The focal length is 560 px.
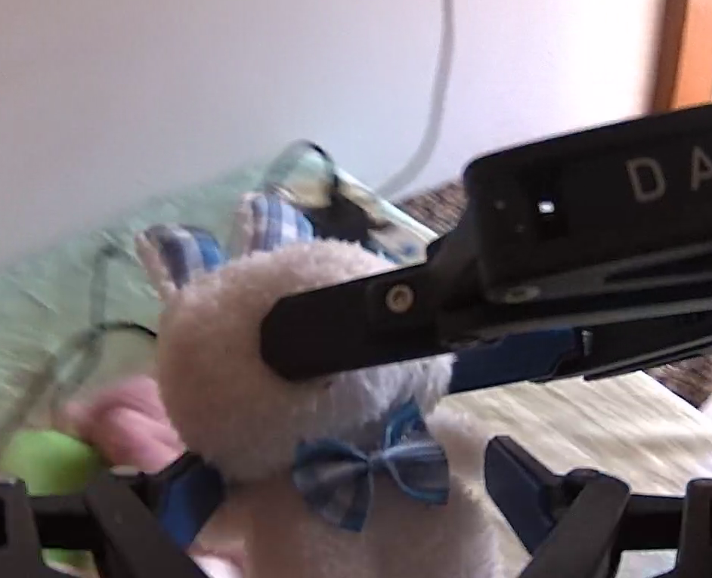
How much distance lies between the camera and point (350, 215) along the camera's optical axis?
38.2cm

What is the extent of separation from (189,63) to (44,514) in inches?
23.48

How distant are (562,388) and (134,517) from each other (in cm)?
34.3

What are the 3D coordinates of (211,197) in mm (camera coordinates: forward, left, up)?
(636, 168, 107)

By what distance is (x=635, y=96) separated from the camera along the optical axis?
3.692 feet

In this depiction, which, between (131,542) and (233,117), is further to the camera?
(233,117)

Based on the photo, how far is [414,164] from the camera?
851mm

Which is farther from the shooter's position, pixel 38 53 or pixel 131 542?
pixel 38 53

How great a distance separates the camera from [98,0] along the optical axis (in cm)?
48.6

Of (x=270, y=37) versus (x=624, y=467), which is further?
(x=270, y=37)

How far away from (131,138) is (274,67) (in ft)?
0.634

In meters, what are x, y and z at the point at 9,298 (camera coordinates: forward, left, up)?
(0.503, 0.359, -0.007)

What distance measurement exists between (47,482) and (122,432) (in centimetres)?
5.3

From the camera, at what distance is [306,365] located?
12.4 cm

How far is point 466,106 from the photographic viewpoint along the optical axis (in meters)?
0.859

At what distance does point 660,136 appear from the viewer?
0.225 ft

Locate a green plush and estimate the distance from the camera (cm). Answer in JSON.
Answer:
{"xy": [44, 459], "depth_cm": 25.6}

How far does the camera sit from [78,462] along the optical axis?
0.269m

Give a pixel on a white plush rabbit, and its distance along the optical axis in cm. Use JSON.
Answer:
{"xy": [230, 364], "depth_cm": 12.8}
